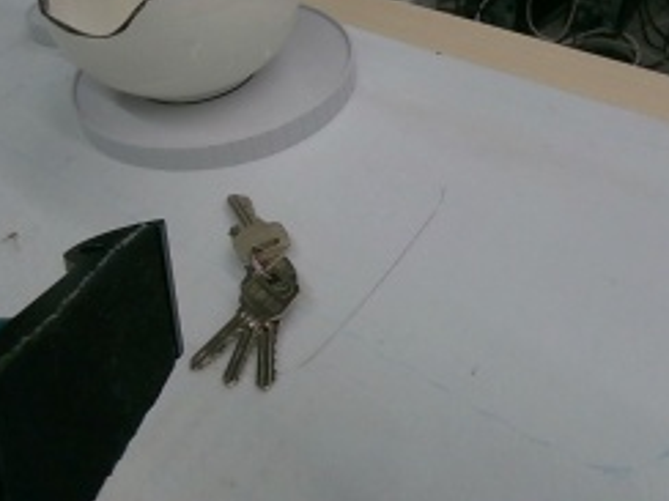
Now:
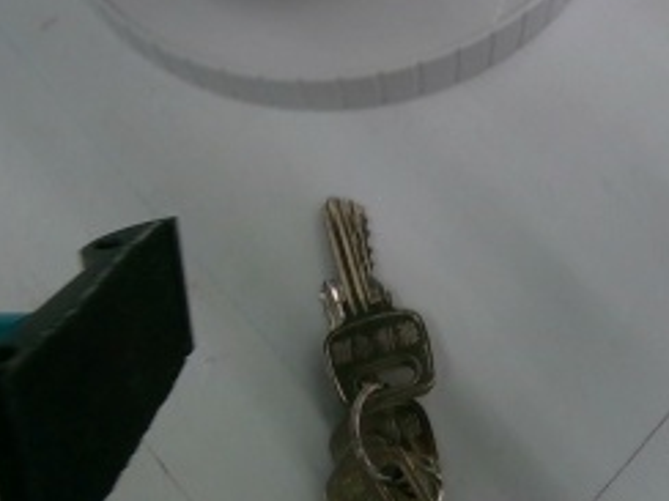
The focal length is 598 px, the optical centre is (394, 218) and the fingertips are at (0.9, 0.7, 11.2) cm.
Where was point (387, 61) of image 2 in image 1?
[252, 133]
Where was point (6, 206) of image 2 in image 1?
[49, 234]
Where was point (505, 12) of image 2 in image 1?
[307, 106]
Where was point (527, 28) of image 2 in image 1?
[320, 119]
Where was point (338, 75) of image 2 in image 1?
[228, 140]
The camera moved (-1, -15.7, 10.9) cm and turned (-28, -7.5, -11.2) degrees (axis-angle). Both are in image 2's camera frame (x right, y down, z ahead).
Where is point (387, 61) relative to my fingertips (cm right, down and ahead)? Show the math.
Same point in image 1: (252, 133)
Lens distortion: small
Without the rotation = (252, 133) rotated by (28, 7.5, 11.2) degrees = (367, -236)
Parallax in y = -236 − 61 = -297 px
Pixels from centre = -236 − 218 = -454 px
Depth = (focal length × move down − pixels from centre × move ahead) / parallax = (598 × (-15.7) − (-454) × 10.9) / (-297) = (-9388.6 − (-4948.6)) / (-297) = -4440 / (-297) = 14.9 cm
Right of the camera = (x − centre x) × depth / focal length = (387 − 394) × 14.9 / 598 = -0.2 cm
Down from the camera = (y − centre y) × depth / focal length = (61 − 218) × 14.9 / 598 = -3.9 cm
From the fingertips = (right, down, depth) − fingertips = (-0.2, -3.9, 14.9) − (0.9, 0.7, 11.2) = (-1.1, -4.6, 3.7) cm
If I closed now, would that point be between the fingertips? no
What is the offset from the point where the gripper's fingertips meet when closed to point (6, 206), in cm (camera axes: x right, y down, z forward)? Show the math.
Same point in image 1: (49, 234)
Lens distortion: small
Without the rotation = (49, 234) rotated by (28, 7.5, 11.2) degrees = (141, -138)
Parallax in y = -138 − 206 = -344 px
Pixels from centre = -138 − 218 = -356 px
Depth = (focal length × move down − pixels from centre × move ahead) / parallax = (598 × (-15.7) − (-356) × 10.9) / (-344) = (-9388.6 − (-3880.4)) / (-344) = -5508.2 / (-344) = 16.0 cm
Right of the camera = (x − centre x) × depth / focal length = (6 − 394) × 16.0 / 598 = -10.4 cm
Down from the camera = (y − centre y) × depth / focal length = (206 − 218) × 16.0 / 598 = -0.3 cm
From the fingertips = (right, down, depth) − fingertips = (-10.4, -0.3, 16.0) − (0.9, 0.7, 11.2) = (-11.3, -1.0, 4.8) cm
If I closed now, would that point be between the fingertips? no
